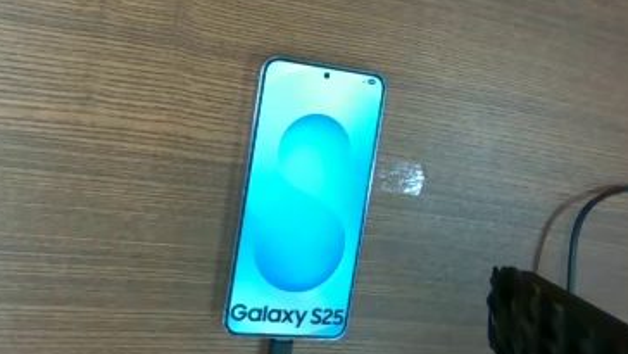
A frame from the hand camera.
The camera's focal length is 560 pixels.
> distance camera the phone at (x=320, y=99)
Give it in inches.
11.6 inches
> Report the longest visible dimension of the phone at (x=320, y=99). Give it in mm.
145 millimetres
